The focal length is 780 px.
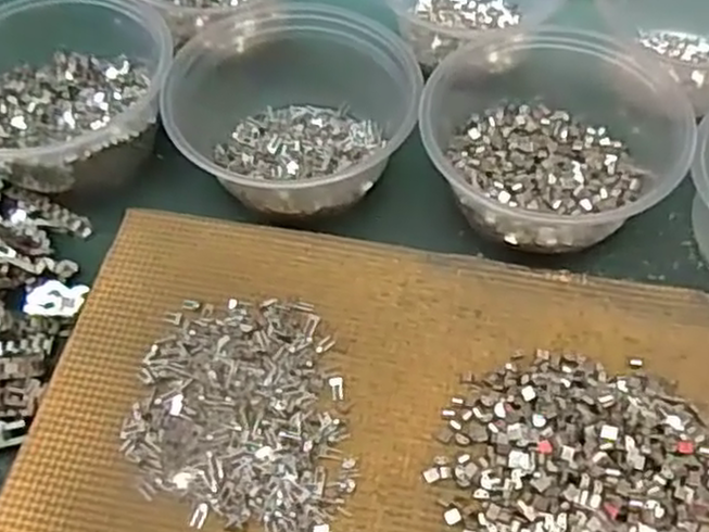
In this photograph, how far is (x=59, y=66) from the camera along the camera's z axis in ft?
1.611

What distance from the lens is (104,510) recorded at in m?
0.344

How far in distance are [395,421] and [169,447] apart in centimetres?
10.4

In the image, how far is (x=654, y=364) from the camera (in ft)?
1.236

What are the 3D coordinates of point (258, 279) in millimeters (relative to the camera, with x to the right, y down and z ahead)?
(-50, 8, 413)

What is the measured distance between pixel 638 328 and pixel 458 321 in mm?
90

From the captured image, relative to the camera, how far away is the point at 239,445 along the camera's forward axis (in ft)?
1.152

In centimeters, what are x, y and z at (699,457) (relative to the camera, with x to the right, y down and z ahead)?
(15.5, 8.7, 34.2)

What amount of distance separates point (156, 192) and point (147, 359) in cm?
13.4

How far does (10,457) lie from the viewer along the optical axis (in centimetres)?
36.5

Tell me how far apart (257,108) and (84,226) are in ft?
0.405

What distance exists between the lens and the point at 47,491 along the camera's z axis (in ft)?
1.150

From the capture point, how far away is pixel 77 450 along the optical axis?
36.0cm

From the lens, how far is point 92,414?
37.0cm

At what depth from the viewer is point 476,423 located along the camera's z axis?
357 mm

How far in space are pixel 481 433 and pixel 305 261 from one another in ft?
0.437

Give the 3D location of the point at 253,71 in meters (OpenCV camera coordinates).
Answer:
(-0.059, -0.114, 0.473)

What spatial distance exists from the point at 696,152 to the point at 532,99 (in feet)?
0.364

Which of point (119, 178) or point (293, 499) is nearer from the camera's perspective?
point (293, 499)
